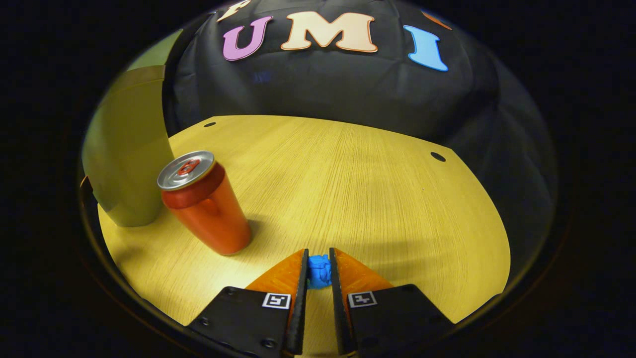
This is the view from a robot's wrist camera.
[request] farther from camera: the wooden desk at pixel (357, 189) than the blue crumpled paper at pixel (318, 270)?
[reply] Yep.
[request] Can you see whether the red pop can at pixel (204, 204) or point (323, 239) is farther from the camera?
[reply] Point (323, 239).
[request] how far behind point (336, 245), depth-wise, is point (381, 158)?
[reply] 0.158 metres.
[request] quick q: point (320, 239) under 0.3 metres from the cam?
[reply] Yep.
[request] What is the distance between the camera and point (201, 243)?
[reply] 0.167 metres.
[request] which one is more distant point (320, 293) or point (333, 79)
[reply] Point (333, 79).
